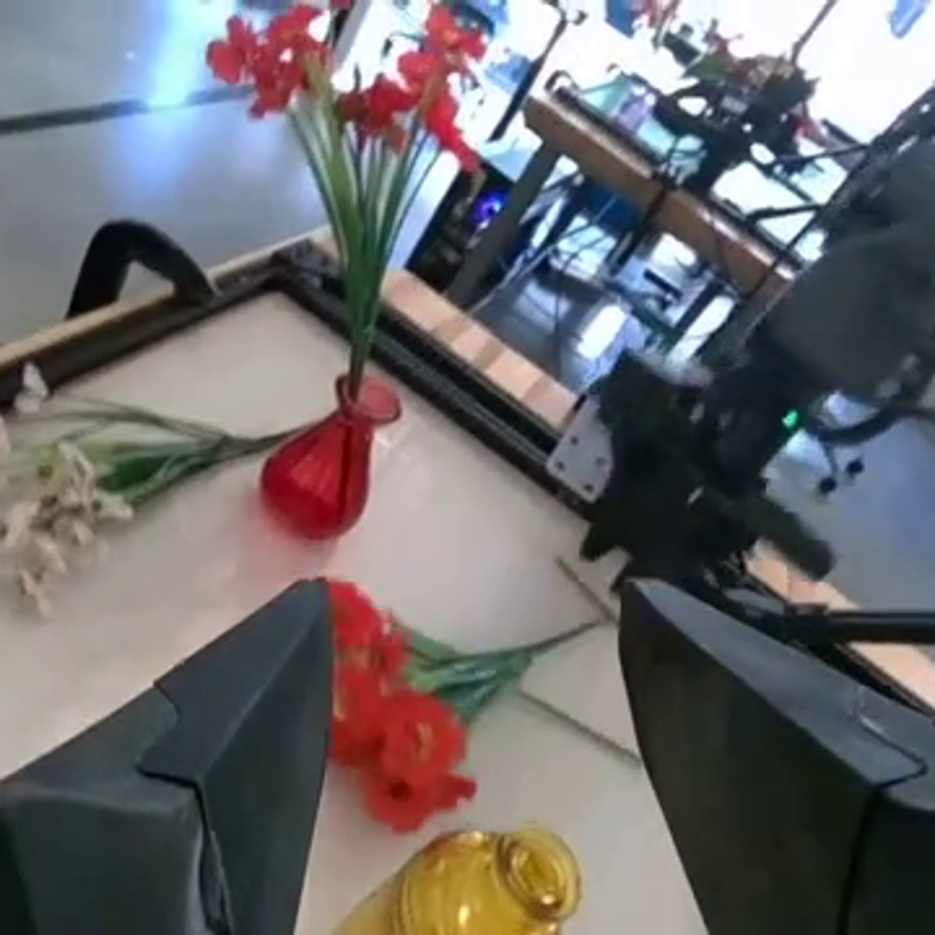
If sunlight bounced off a mirror at the yellow vase at (486,884) and landed on the red vase at (315,479), which way in the frame would the reflected light travel, left or right?
left
Would a camera move just long enough to touch the red vase at (315,479) be too short to touch the yellow vase at (486,884)?
no
Which side of the yellow vase at (486,884), right or left as the camera sees it, would you poke so that it slides farther from the red vase at (315,479)?
left
If y coordinates were measured upward from the bottom edge of the photo, which of the yellow vase at (486,884) or the red vase at (315,479) would have the smaller y?
the yellow vase
